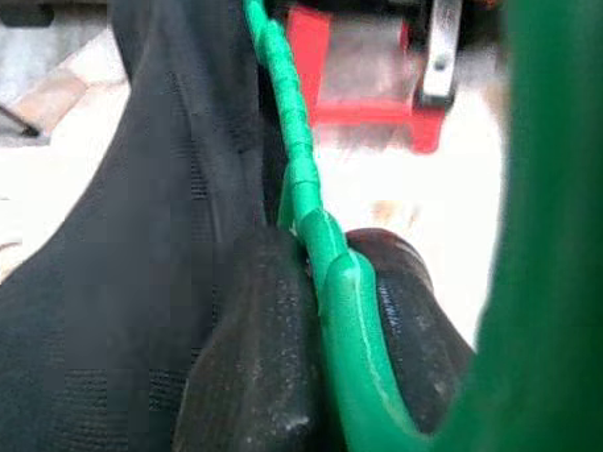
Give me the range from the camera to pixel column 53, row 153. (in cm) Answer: ~102.0 centimetres
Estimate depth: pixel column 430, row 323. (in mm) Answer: ~63 millimetres
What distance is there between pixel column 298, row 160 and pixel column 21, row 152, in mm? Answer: ~1085 millimetres
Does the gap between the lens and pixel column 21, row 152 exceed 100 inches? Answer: no
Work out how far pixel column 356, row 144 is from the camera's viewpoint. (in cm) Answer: ~110.5 centimetres
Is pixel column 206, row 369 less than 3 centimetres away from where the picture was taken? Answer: no
